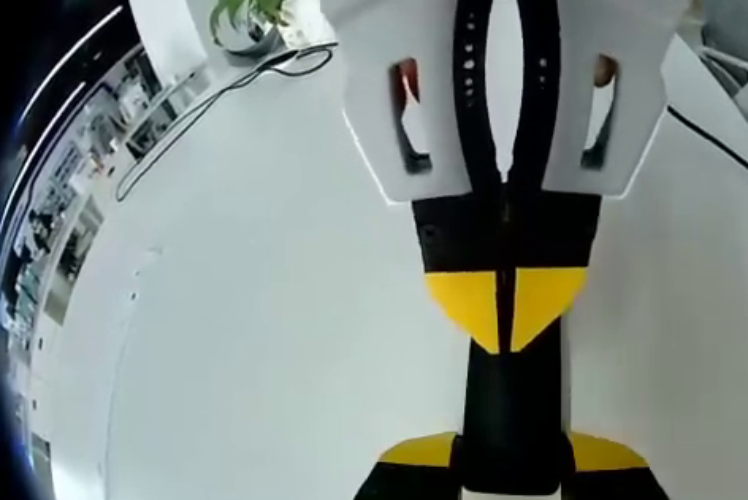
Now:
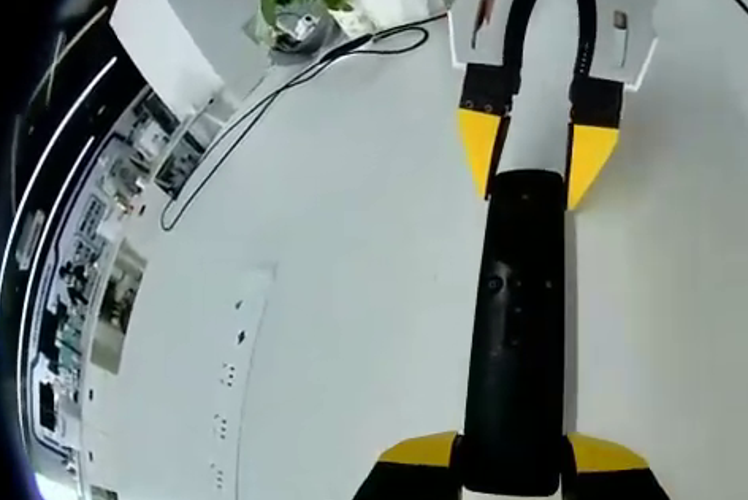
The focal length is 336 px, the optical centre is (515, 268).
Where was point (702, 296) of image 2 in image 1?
[350, 312]
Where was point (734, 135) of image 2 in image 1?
hidden
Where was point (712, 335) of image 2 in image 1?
[343, 347]
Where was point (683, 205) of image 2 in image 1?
[379, 231]
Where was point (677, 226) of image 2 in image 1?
[362, 249]
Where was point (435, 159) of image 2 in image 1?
[260, 180]
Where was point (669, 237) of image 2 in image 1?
[351, 258]
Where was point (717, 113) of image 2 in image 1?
hidden
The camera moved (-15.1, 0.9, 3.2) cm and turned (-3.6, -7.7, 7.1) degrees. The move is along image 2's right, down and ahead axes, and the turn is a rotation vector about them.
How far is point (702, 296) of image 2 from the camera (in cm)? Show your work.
Match in image 1: (350, 312)
Lens distortion: too large to triangulate
Depth by eye ≈ 14.1 cm
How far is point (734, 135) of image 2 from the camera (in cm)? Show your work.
Match in image 1: hidden, so can't triangulate
Depth by eye ≈ 18.0 cm
